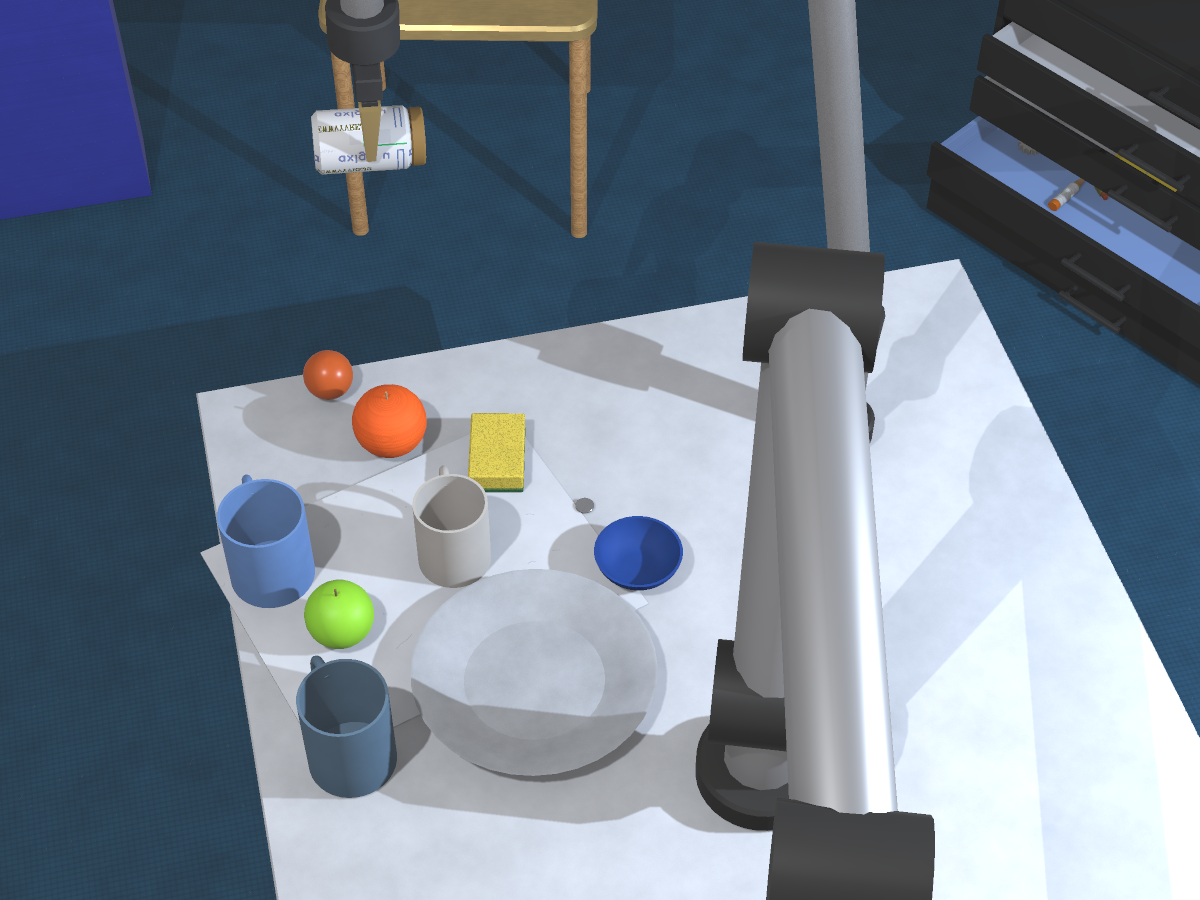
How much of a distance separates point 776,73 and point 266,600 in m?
2.018

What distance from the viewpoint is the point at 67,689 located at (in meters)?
2.978

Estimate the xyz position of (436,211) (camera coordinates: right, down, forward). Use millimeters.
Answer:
(-287, -419, 3616)

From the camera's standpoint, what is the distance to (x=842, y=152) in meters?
1.994

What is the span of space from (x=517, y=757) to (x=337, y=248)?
169.0 cm

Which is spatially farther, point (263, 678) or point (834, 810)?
point (263, 678)

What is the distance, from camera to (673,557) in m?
2.200

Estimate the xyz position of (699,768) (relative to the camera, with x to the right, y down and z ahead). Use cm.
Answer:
(9.7, 31.2, 201.7)

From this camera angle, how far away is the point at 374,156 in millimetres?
2152

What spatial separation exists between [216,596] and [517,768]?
3.841 ft

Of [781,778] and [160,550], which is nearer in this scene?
[781,778]

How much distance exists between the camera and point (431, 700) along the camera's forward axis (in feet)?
6.827

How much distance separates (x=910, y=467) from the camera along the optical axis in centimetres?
230.4

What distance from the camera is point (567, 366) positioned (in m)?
2.400

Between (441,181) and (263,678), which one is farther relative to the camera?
(441,181)

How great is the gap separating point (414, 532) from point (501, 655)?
19.1 centimetres

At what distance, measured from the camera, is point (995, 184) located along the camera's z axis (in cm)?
341.3
